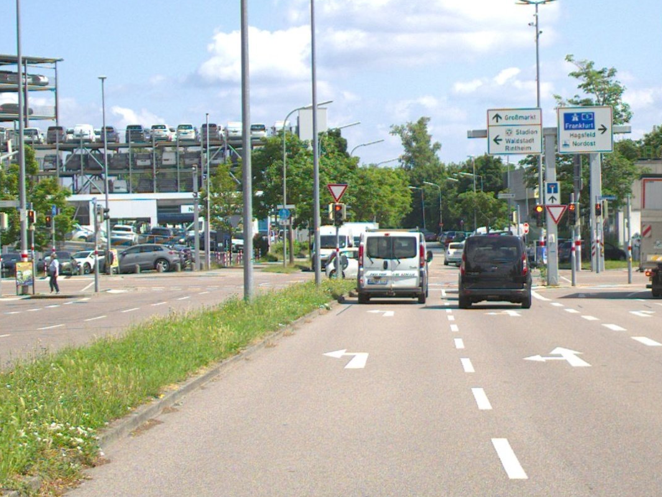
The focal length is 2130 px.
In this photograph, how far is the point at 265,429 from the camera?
1798cm

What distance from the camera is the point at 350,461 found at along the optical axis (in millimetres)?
15213

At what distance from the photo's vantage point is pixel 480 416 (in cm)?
1899

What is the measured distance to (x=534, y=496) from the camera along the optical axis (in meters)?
13.0

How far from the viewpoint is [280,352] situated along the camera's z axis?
30726mm

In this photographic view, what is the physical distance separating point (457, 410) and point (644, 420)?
2011 millimetres

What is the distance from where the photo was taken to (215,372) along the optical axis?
23607 mm

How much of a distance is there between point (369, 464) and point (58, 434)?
226cm

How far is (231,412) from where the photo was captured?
1963 centimetres

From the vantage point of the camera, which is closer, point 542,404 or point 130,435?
point 130,435

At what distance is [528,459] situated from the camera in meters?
15.2

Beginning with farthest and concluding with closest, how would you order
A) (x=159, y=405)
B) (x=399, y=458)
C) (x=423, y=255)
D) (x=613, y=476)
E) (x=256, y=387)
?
1. (x=423, y=255)
2. (x=256, y=387)
3. (x=159, y=405)
4. (x=399, y=458)
5. (x=613, y=476)

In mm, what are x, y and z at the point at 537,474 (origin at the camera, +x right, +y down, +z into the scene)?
(1402, 1523, 14430)

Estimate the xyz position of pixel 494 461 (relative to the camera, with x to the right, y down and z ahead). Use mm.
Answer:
(1161, 1500, 15108)

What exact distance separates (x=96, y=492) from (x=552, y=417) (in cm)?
658

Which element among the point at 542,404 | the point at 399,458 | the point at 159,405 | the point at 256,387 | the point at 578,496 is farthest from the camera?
the point at 256,387

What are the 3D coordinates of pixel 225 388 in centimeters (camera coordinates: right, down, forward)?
(-116, 152, 2333)

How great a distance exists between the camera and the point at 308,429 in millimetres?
17927

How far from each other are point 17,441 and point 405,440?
4.49 metres

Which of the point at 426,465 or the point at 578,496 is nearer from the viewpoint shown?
the point at 578,496

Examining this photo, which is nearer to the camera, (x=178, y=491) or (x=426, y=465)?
(x=178, y=491)

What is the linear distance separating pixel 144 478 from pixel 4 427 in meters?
1.33

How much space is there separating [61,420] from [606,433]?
194 inches
